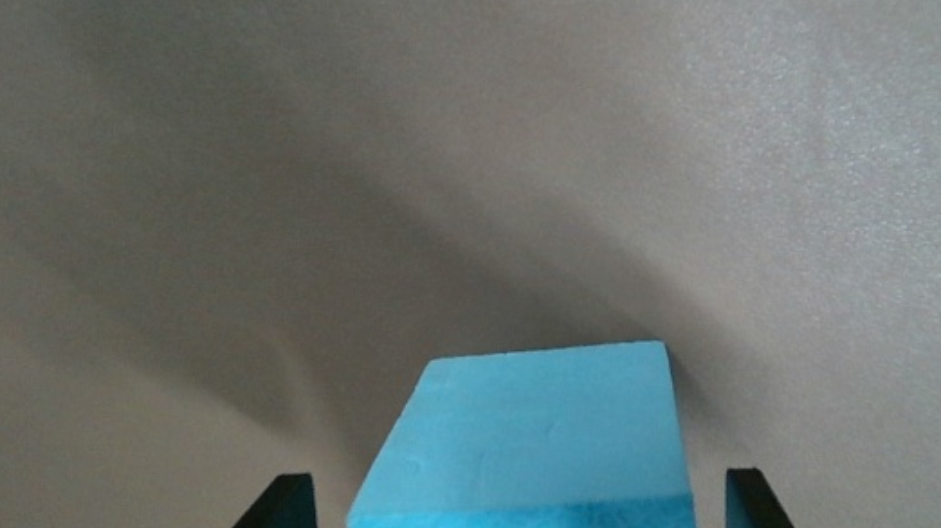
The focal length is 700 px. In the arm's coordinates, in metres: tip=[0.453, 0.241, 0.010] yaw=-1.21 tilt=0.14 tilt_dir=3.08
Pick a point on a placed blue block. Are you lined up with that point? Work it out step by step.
Placed blue block: at (521, 525)
Where the gripper would land: (522, 480)
Offset right in the image ~ 0.005 m
Offset up in the image ~ 0.023 m (as if seen from straight overhead; perspective puts the point's pixel below the landing spot)
Image right, in the arm's axes = (cos(yaw), sin(yaw)) = (cos(-1.21), sin(-1.21)) = (0.353, -0.936)
Image up, in the arm's axes = (-sin(yaw), cos(yaw)) = (0.936, 0.353)
Move = offset right * image right + offset up * image up = 0.005 * (0.353, -0.936) + 0.023 * (0.936, 0.353) = (0.023, 0.003) m
Goal = tip + move = (0.453, 0.241) + (0.023, 0.003) = (0.476, 0.244) m
Length of the move = sqrt(0.023**2 + 0.003**2) = 0.023 m
Lined up (within 0.02 m)? 0.023 >= 0.02, so no
